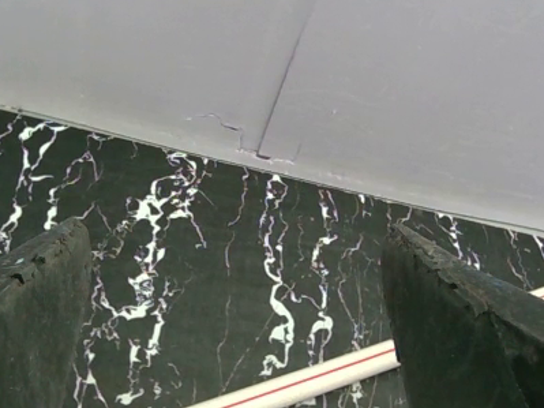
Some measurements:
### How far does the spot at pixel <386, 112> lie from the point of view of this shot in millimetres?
Approx. 643 mm

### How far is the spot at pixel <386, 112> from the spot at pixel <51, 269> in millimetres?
Approx. 563 mm

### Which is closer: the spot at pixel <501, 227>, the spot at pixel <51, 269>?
The spot at pixel <51, 269>

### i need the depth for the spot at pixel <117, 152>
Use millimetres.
Approx. 646 mm

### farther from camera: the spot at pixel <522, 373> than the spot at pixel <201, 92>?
No

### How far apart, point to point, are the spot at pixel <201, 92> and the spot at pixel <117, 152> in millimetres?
Approx. 114 mm

